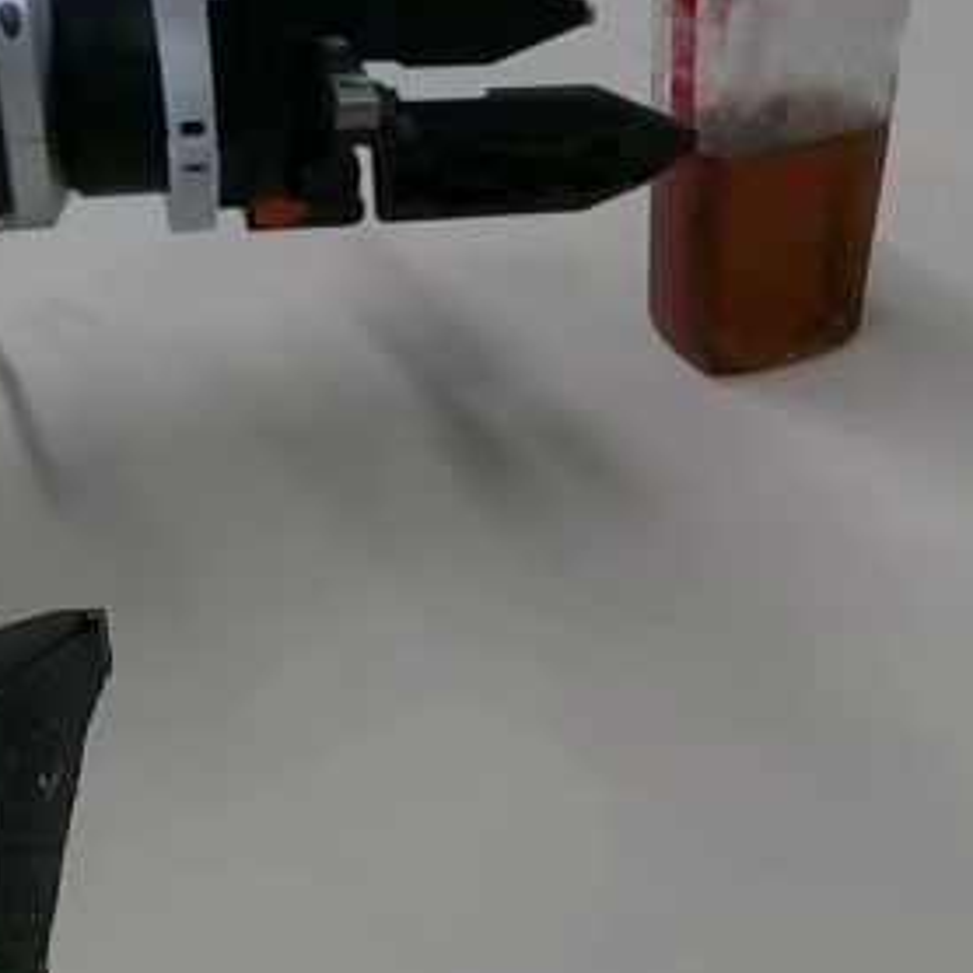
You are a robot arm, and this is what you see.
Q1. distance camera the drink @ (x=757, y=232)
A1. 35.9 centimeters

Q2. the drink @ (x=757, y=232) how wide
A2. 5.8 centimeters

